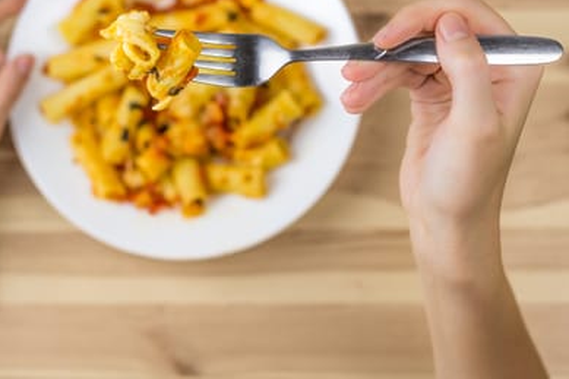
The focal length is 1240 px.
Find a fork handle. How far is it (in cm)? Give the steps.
Pixel: (430, 56)
Endpoints: (290, 56), (562, 47)
Size in the image = √((562 − 290)² + (56 − 47)²) = 272 px
Physical size ≈ 14.0 cm
Distance = focal length × physical size / size in the image = 1240 × 14.0 / 272 = 63.8 cm
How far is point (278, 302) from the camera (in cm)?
84.0
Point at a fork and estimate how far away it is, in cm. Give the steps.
Pixel: (272, 56)
Endpoints: (158, 35), (562, 47)
Size in the image = √((562 − 158)² + (47 − 35)²) = 404 px
Physical size ≈ 22.3 cm
Distance = focal length × physical size / size in the image = 1240 × 22.3 / 404 = 68.4 cm
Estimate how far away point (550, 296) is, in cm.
83.2
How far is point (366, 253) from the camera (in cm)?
83.9
